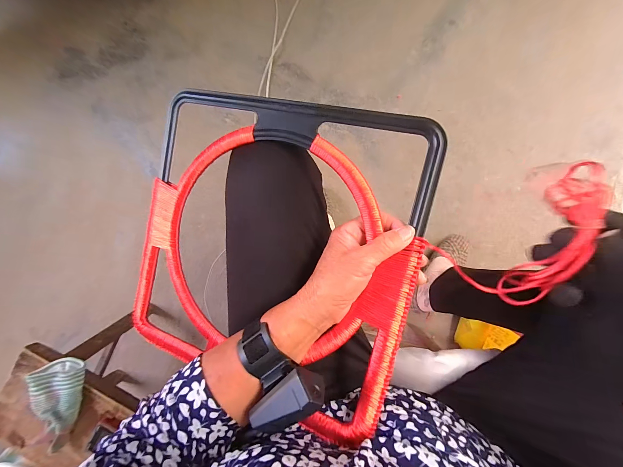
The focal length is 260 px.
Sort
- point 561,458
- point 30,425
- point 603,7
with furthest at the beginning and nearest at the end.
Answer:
point 603,7 → point 30,425 → point 561,458

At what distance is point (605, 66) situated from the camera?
0.73 meters

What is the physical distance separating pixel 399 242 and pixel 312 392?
15.0 cm

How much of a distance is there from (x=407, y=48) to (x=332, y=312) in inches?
34.10

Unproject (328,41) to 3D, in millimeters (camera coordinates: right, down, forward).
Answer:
(52, -589, 803)

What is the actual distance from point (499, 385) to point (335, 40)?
93.3 centimetres

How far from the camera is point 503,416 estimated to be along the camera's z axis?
34.2 cm

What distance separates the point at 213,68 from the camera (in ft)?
2.71

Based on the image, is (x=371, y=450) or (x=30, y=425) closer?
(x=371, y=450)

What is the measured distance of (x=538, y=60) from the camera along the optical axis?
0.76 metres

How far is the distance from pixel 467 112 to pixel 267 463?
929 millimetres

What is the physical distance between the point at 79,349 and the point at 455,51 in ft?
4.15

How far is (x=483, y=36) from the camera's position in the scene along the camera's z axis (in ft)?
2.53

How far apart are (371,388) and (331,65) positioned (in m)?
0.85

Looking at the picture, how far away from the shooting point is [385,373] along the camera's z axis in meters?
0.26

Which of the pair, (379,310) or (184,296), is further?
(184,296)

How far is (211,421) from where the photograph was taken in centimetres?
24.1

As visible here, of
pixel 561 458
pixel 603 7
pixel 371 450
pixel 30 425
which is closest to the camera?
pixel 371 450

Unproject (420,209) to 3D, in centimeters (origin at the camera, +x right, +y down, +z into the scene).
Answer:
(10.5, -2.3, 25.1)

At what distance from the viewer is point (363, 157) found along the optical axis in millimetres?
792

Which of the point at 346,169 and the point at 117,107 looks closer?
the point at 346,169

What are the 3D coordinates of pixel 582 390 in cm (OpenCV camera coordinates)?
(29.2, 16.9, 28.2)

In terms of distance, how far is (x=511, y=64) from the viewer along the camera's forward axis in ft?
2.51
